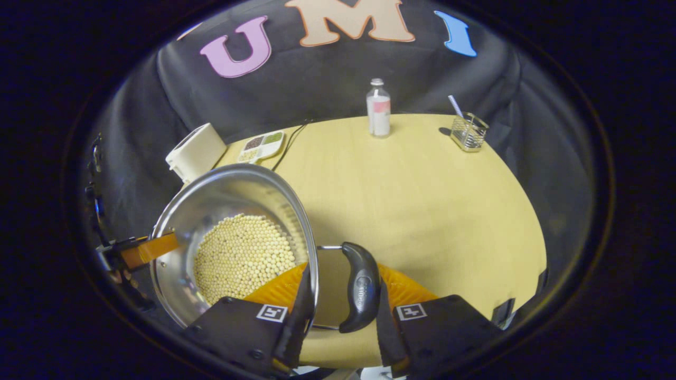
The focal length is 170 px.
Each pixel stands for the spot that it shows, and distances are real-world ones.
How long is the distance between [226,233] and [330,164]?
0.298 m

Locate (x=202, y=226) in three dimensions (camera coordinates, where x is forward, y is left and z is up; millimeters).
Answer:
(210, 228, -60)

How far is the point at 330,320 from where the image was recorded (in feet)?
0.634

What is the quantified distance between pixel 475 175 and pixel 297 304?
0.461 metres

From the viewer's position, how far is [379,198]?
333 millimetres

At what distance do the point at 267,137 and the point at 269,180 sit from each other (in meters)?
0.465

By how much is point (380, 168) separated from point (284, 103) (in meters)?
0.459

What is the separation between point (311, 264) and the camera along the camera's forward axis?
0.112 m

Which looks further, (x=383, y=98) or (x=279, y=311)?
(x=383, y=98)

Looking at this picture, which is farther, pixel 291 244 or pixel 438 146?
pixel 438 146

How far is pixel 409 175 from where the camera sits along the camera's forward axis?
1.182ft

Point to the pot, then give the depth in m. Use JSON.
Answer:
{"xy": [227, 195], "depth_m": 0.211}

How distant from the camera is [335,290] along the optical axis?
228 millimetres

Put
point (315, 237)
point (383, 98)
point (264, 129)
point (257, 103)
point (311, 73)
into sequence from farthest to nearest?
1. point (264, 129)
2. point (257, 103)
3. point (311, 73)
4. point (383, 98)
5. point (315, 237)

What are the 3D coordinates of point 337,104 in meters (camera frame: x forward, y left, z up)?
(0.547, 0.006, 0.374)

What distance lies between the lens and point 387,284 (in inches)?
3.87

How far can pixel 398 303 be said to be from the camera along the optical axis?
0.073 meters

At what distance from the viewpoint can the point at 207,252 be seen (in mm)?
195
